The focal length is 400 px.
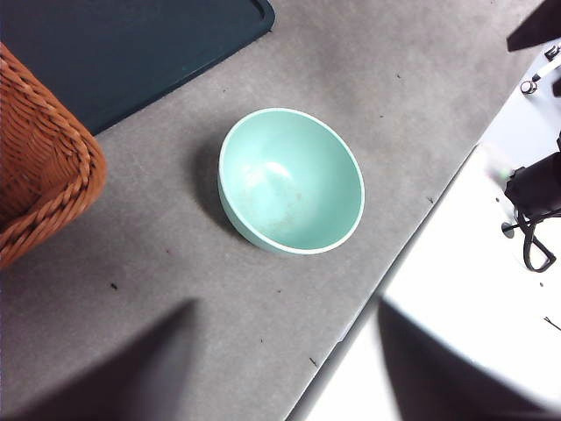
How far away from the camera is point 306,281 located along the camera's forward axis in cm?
33.5

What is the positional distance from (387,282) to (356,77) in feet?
0.765

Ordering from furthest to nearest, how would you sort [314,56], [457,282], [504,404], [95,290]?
[314,56] → [457,282] → [95,290] → [504,404]

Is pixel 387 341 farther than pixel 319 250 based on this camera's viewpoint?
No

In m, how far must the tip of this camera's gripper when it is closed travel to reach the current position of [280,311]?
0.199

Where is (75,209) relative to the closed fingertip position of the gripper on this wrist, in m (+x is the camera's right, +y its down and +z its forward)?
(-0.119, -0.031, 0.100)

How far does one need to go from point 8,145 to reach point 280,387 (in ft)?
0.821

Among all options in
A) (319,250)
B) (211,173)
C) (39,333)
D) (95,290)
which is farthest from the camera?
(211,173)

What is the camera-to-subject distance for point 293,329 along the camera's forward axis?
12.40 inches

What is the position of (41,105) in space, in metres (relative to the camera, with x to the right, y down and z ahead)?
(-0.145, -0.062, 0.237)

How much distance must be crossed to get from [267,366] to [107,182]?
181 mm

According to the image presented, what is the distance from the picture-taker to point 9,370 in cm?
23.5

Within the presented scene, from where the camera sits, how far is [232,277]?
310 millimetres

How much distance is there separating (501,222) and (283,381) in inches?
12.64

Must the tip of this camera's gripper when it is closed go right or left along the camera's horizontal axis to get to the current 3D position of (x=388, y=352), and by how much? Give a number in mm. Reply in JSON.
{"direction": "right", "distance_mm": 25}

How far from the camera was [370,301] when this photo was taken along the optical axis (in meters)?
0.355

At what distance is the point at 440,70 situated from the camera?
1.719ft

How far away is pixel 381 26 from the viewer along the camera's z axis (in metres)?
0.506

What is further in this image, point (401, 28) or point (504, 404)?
point (401, 28)

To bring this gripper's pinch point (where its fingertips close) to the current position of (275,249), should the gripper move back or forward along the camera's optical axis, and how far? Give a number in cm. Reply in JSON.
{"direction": "forward", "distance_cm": 16.8}

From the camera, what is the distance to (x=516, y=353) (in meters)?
0.400

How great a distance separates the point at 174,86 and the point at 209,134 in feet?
0.168

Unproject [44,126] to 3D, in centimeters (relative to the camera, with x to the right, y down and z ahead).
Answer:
(-14.7, -5.1, 24.2)

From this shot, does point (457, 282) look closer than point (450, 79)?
Yes

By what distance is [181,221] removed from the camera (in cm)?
30.9

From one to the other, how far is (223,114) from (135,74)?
79 mm

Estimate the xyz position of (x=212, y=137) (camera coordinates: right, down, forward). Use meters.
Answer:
(-0.065, -0.065, 0.349)
